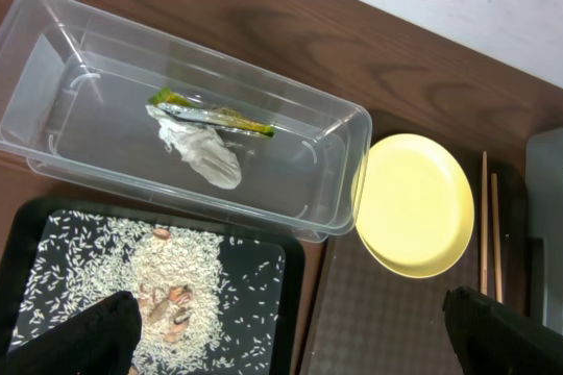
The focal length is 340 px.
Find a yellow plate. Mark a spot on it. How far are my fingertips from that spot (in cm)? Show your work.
Where the fingertips would meet: at (285, 307), depth ~ 9.5 cm
Yellow plate: at (415, 222), depth ~ 45.0 cm
Ahead = object depth - fingertip depth = 45.0 - 9.5 = 35.5 cm
Right of the fingertips ~ 16.9 cm
Down from the fingertips ~ 1.2 cm
Total distance = sqrt(ahead**2 + right**2 + down**2) = sqrt(35.5**2 + 16.9**2 + 1.2**2) = 39.3 cm
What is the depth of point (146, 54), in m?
0.352
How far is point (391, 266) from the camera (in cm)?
42.1
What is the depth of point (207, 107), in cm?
36.8
